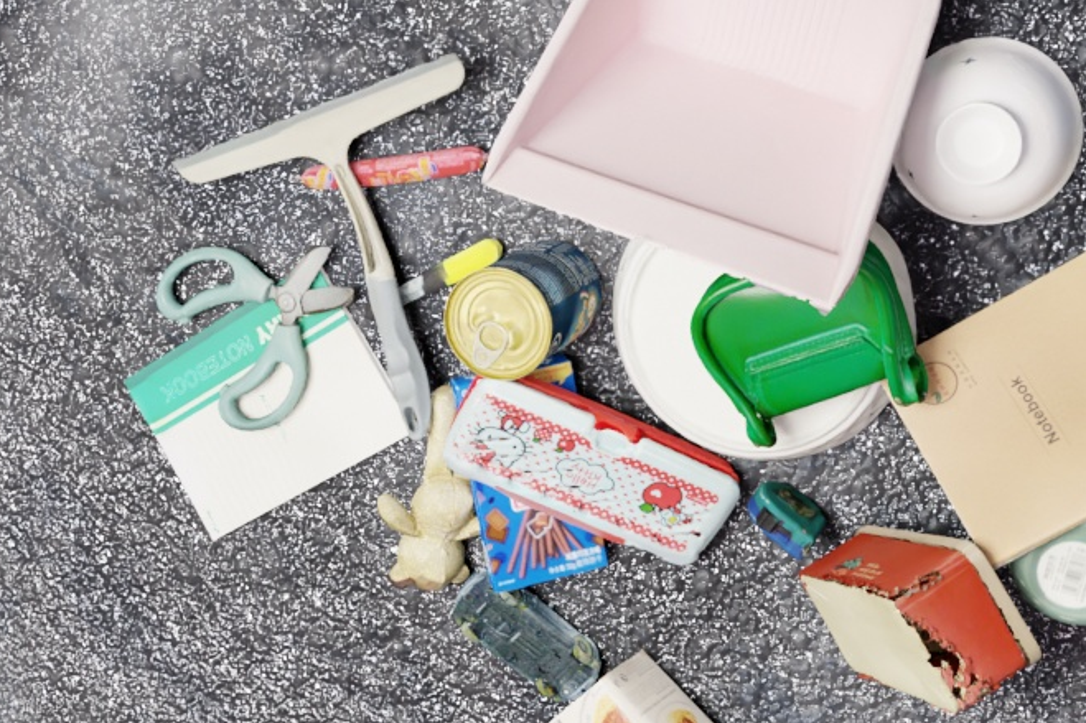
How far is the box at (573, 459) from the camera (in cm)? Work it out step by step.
Opposite edges: (457, 407), (726, 521)
True size across the view ≈ 20.0 cm
Apparent size = sqrt((726 - 457)^2 + (521 - 407)^2) = 292 px
Focal length ≈ 1510 px
Depth = focal length * true size / apparent size = 1510 * 20.0 / 292 = 103.4 cm
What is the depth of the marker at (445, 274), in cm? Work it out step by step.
Opposite edges: (400, 299), (503, 243)
True size across the view ≈ 8.5 cm
Apparent size = sqrt((503 - 400)^2 + (299 - 243)^2) = 117 px
Depth = focal length * true size / apparent size = 1510 * 8.5 / 117 = 109.7 cm
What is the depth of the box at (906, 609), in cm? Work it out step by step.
Opposite edges: (861, 529), (978, 703)
True size across the view ≈ 13.2 cm
Apparent size = sqrt((978 - 861)^2 + (703 - 529)^2) = 210 px
Depth = focal length * true size / apparent size = 1510 * 13.2 / 210 = 94.9 cm
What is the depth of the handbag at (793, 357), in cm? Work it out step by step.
Opposite edges: (704, 367), (905, 306)
True size across the view ≈ 13.0 cm
Apparent size = sqrt((905 - 704)^2 + (367 - 306)^2) = 210 px
Depth = focal length * true size / apparent size = 1510 * 13.0 / 210 = 93.5 cm
